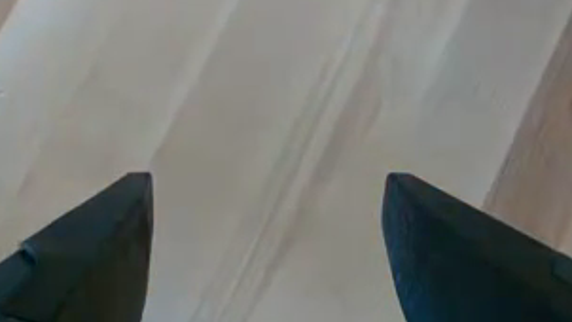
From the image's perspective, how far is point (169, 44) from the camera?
268mm

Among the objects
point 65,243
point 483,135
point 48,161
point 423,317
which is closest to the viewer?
point 65,243

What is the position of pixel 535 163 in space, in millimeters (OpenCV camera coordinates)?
(108, 0, 283)

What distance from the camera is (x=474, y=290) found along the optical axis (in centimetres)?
8.2

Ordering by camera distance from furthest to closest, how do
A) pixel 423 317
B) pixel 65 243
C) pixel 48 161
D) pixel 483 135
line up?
pixel 483 135 > pixel 48 161 > pixel 423 317 > pixel 65 243

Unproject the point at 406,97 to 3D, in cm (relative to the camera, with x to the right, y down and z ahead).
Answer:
(5.3, -2.9, 27.8)

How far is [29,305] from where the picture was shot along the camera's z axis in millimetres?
61

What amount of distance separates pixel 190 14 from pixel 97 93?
55 millimetres

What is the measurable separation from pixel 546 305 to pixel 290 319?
207 millimetres

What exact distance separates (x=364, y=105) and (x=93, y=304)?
0.719 feet

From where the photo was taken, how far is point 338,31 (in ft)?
0.906

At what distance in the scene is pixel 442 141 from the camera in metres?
0.279

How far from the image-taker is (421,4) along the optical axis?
28.1 cm

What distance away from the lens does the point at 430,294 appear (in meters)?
0.093

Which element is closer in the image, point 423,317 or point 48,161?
point 423,317

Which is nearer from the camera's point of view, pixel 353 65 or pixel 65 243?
pixel 65 243

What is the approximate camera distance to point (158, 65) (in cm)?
26.7

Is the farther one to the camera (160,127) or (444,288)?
(160,127)

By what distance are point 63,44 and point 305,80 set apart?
4.32 inches

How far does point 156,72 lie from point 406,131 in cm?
11.3

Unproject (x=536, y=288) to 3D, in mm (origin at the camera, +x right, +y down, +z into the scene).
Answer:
(27, 14, 72)

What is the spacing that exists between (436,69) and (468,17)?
0.029 m

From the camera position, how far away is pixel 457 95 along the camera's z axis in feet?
0.920
